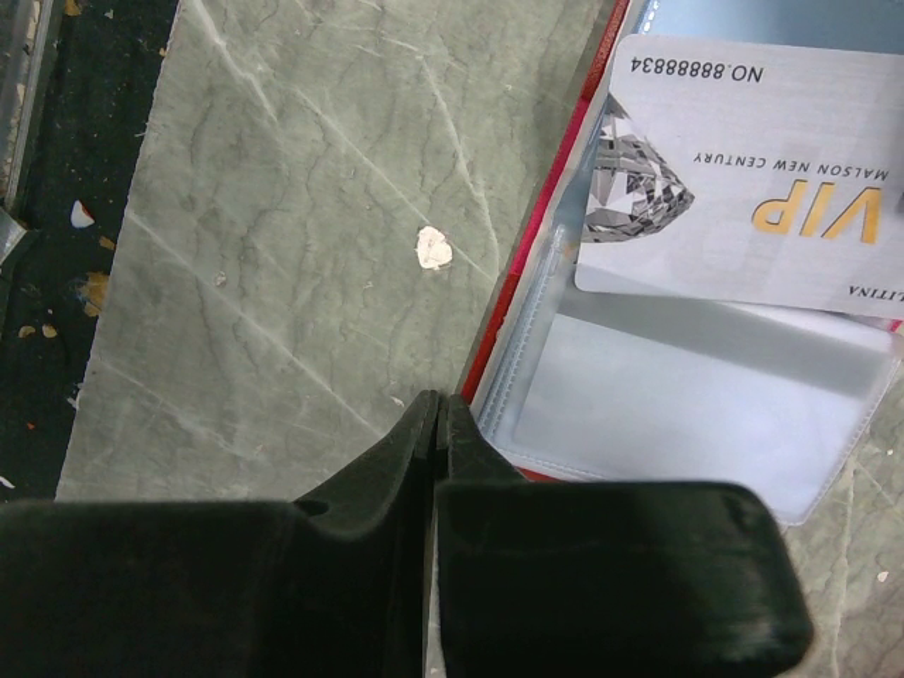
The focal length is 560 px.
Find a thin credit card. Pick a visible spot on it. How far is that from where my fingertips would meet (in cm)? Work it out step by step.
Where the fingertips would meet: at (451, 397), depth ≈ 14.9 cm
Thin credit card: at (749, 175), depth ≈ 11.8 cm
Ahead = object depth − fingertip depth = 11.8 − 14.9 = -3.1 cm
Right of the fingertips ≈ 6.4 cm
Down from the fingertips ≈ -5.1 cm
Total distance = √(ahead² + right² + down²) = √((-3.1)² + 6.4² + (-5.1)²) = 8.8 cm
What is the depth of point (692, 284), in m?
0.129
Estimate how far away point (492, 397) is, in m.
0.141
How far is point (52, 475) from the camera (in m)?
0.178
